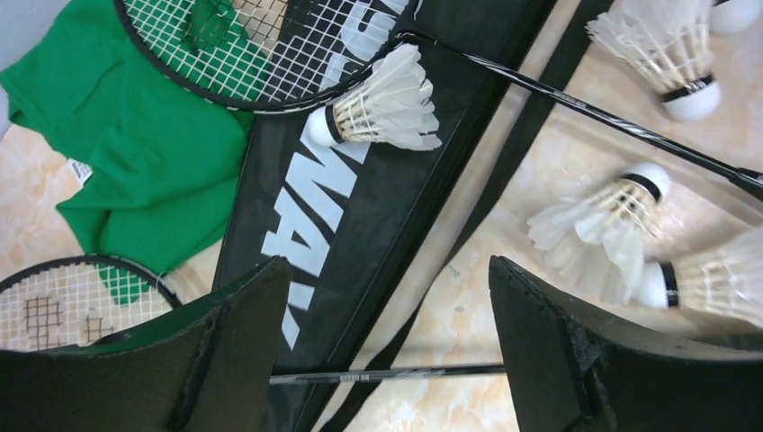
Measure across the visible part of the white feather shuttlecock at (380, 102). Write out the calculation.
Real span ≈ 8.0 cm
Edges: (309, 115), (430, 94)
Apparent span = √((430 − 309)² + (115 − 94)²) = 123 px
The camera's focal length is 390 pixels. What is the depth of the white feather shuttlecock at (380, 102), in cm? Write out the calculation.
Depth = focal length × real span ÷ apparent span = 390 × 8.0 ÷ 123 = 25.4 cm
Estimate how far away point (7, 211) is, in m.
0.35
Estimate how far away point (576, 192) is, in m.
0.25
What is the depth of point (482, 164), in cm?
26.5
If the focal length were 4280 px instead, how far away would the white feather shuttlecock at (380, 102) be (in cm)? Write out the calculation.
Depth = focal length × real span ÷ apparent span = 4280 × 8.0 ÷ 123 = 278.4 cm
